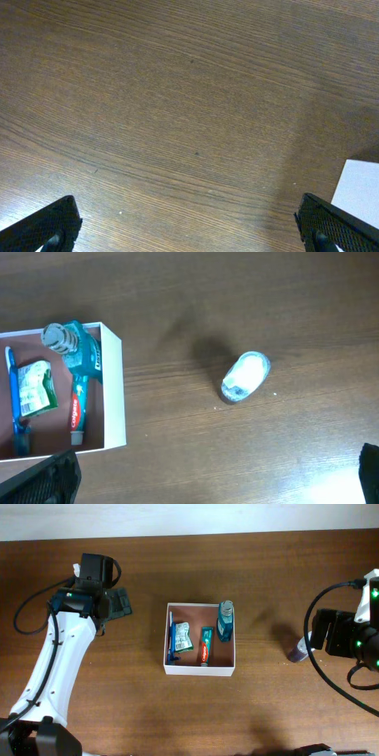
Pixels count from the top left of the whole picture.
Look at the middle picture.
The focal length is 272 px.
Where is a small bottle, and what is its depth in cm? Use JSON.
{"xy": [244, 376], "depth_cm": 33.0}
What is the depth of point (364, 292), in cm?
51.9
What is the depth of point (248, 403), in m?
0.476
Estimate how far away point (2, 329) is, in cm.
51.7
